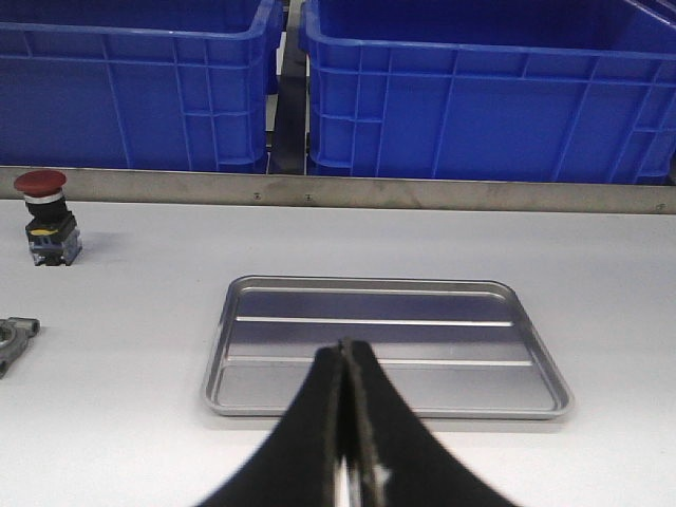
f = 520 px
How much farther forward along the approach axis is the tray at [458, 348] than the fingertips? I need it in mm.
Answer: 238 mm
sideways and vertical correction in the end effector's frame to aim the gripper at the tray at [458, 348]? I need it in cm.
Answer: 8.7 cm right / 13.9 cm down
